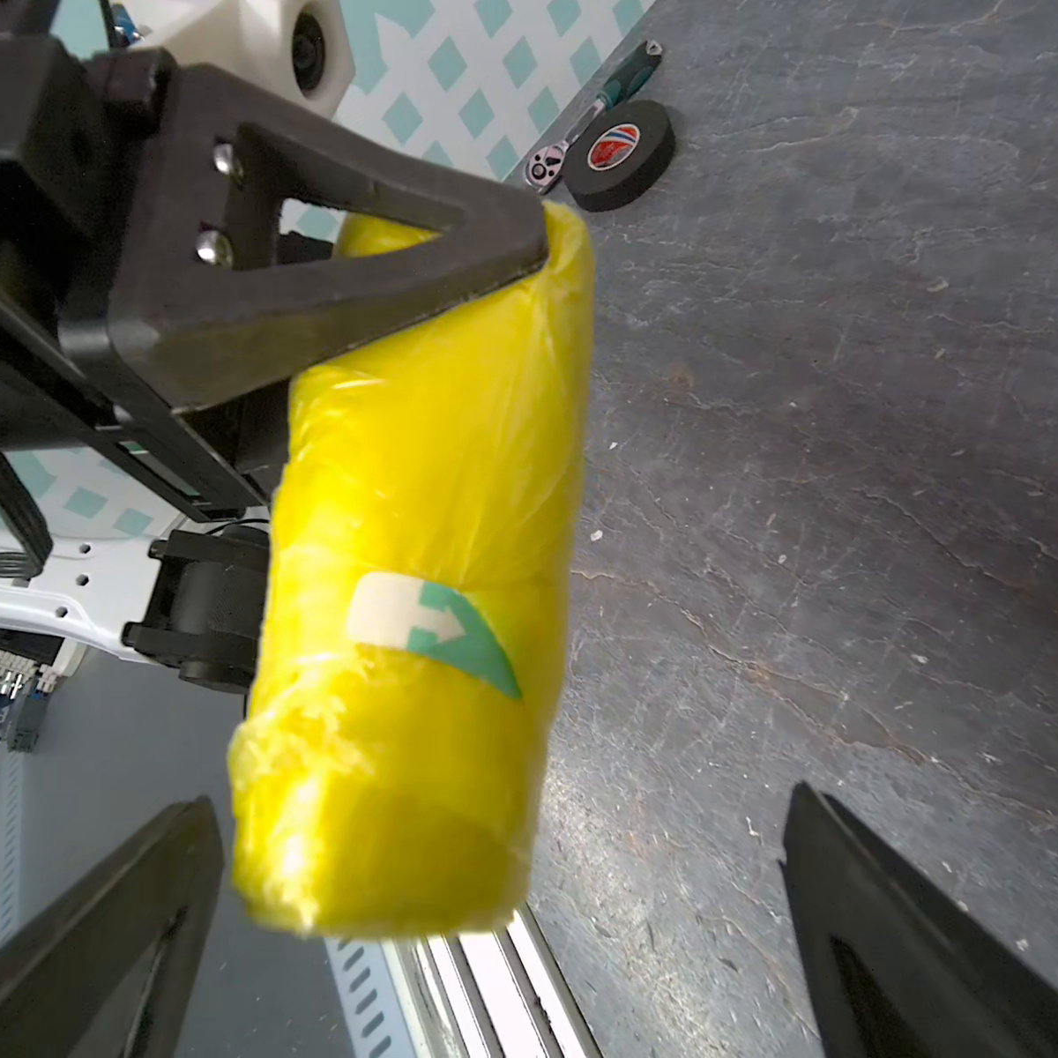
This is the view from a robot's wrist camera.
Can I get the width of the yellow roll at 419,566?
0.055 m

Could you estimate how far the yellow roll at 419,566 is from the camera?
0.101 m

